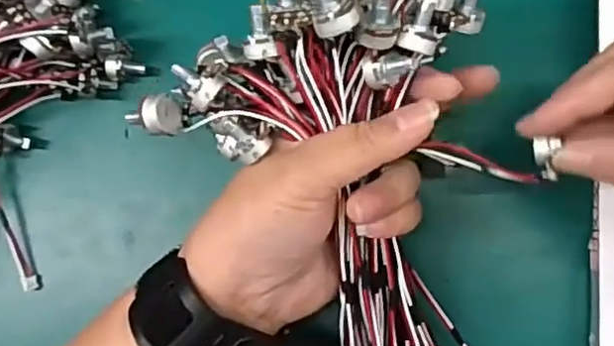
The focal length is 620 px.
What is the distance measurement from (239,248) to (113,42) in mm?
160

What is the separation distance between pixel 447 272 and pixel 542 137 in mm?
116

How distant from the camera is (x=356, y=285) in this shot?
10.59 inches

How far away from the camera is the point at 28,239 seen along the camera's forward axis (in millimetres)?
358

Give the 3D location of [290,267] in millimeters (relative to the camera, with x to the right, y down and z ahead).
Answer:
(-5, 38, 254)

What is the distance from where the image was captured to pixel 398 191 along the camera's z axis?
260 mm

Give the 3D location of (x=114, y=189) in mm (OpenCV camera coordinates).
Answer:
(-104, 9, 355)

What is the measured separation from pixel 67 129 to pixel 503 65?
26.4 cm

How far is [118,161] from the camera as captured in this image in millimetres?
356

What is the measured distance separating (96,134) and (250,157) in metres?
0.143

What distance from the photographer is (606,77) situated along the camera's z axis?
0.726 ft

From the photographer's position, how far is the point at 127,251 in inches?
13.89

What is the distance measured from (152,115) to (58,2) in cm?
12.8

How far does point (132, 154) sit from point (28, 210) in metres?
0.068

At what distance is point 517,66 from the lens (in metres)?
0.379

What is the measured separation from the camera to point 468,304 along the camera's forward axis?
12.97 inches

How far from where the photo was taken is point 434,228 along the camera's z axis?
13.53 inches

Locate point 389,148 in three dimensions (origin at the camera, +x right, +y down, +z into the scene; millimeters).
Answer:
(35, -10, 246)
